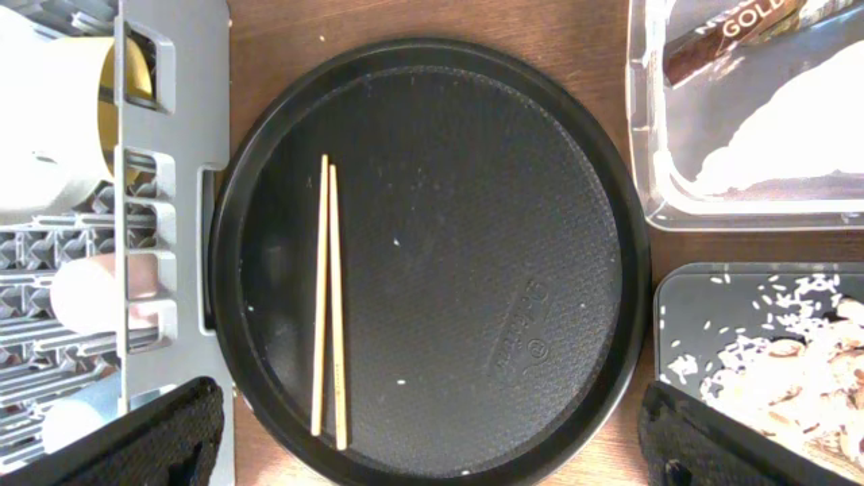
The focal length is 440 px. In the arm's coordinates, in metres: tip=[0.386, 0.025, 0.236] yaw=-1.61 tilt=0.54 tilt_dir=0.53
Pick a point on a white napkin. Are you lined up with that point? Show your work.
White napkin: at (791, 135)
Where the gripper would land: (530, 297)
Offset right in the image ≈ 0.149 m
Offset up in the image ≈ 0.100 m
Image right, in the arm's axes = (cos(yaw), sin(yaw)) = (cos(-1.61), sin(-1.61)) = (-0.039, -0.999)
Image up, in the arm's axes = (-sin(yaw), cos(yaw)) = (0.999, -0.039)
Move = offset right × image right + offset up × image up = 0.149 × (-0.039, -0.999) + 0.100 × (0.999, -0.039) = (0.094, -0.153) m
Goal = tip + move = (0.386, 0.025) + (0.094, -0.153) = (0.480, -0.128) m
Length of the move = √(0.094² + (-0.153)²) = 0.180 m
Lined up (within 0.02 m)? 0.180 ≥ 0.02, so no
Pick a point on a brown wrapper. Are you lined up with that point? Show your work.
Brown wrapper: at (736, 33)
Where the gripper would land: (530, 297)
Offset right in the image ≈ 0.120 m
Offset up in the image ≈ 0.159 m
Image right, in the arm's axes = (cos(yaw), sin(yaw)) = (cos(-1.61), sin(-1.61)) = (-0.039, -0.999)
Image up, in the arm's axes = (-sin(yaw), cos(yaw)) = (0.999, -0.039)
Move = offset right × image right + offset up × image up = 0.120 × (-0.039, -0.999) + 0.159 × (0.999, -0.039) = (0.154, -0.126) m
Goal = tip + move = (0.386, 0.025) + (0.154, -0.126) = (0.540, -0.101) m
Length of the move = √(0.154² + (-0.126)²) = 0.199 m
Lined up (within 0.02 m)? 0.199 ≥ 0.02, so no
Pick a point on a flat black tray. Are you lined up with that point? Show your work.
Flat black tray: at (671, 304)
Where the gripper would land: (530, 297)
Offset right in the image ≈ 0.093 m
Offset up in the image ≈ -0.001 m
Image right, in the arm's axes = (cos(yaw), sin(yaw)) = (cos(-1.61), sin(-1.61)) = (-0.039, -0.999)
Image up, in the arm's axes = (-sin(yaw), cos(yaw)) = (0.999, -0.039)
Move = offset right × image right + offset up × image up = 0.093 × (-0.039, -0.999) + (-0.001) × (0.999, -0.039) = (-0.005, -0.093) m
Goal = tip + move = (0.386, 0.025) + (-0.005, -0.093) = (0.381, -0.068) m
Length of the move = √((-0.005)² + (-0.093)²) = 0.093 m
Lined up (within 0.02 m)? 0.093 ≥ 0.02, so no
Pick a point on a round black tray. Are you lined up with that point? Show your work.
Round black tray: at (471, 161)
Where the gripper would land: (530, 297)
Offset right in the image ≈ -0.044 m
Offset up in the image ≈ 0.102 m
Image right, in the arm's axes = (cos(yaw), sin(yaw)) = (cos(-1.61), sin(-1.61)) = (-0.039, -0.999)
Image up, in the arm's axes = (-sin(yaw), cos(yaw)) = (0.999, -0.039)
Move = offset right × image right + offset up × image up = -0.044 × (-0.039, -0.999) + 0.102 × (0.999, -0.039) = (0.104, 0.040) m
Goal = tip + move = (0.386, 0.025) + (0.104, 0.040) = (0.490, 0.065) m
Length of the move = √(0.104² + 0.040²) = 0.111 m
Lined up (within 0.02 m)? 0.111 ≥ 0.02, so no
